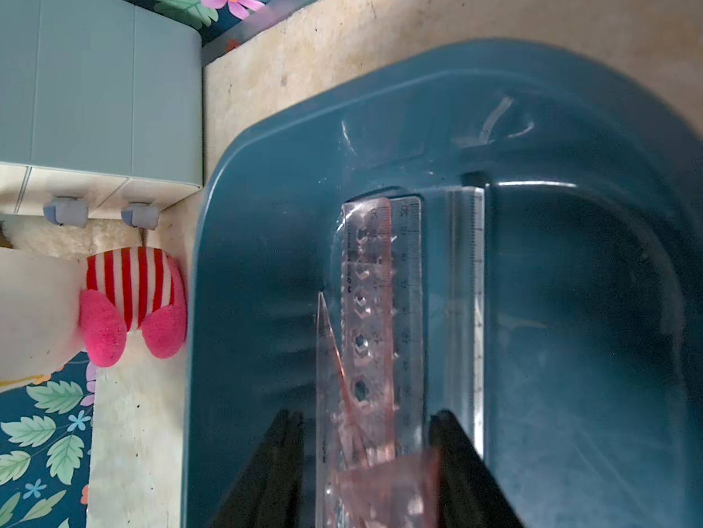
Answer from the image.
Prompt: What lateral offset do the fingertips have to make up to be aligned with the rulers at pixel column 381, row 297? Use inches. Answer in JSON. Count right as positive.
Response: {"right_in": 0.4}

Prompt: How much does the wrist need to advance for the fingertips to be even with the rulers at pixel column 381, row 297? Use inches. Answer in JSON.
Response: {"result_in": 2.7}

